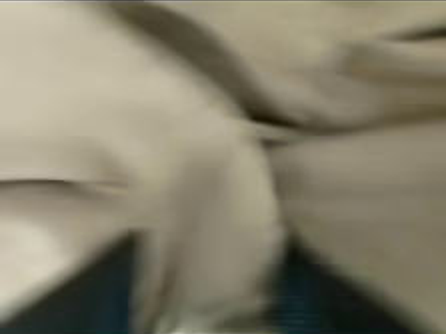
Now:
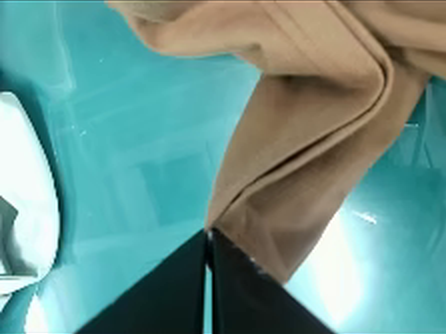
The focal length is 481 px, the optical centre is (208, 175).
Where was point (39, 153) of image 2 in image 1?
out of view
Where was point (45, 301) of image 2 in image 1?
out of view
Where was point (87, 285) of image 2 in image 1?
out of view
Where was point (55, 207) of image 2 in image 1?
out of view
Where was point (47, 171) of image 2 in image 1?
out of view
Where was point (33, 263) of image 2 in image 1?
out of view
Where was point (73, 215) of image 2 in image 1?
out of view
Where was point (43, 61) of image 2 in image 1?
out of view
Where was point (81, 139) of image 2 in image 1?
out of view
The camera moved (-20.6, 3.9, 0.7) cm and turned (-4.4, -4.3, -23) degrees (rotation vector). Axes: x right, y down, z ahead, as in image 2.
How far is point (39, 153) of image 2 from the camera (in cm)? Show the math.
Same point in image 1: out of view, so can't triangulate
Estimated depth: about 35.2 cm
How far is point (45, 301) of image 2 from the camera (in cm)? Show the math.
Same point in image 1: out of view, so can't triangulate
Estimated depth: about 38.1 cm
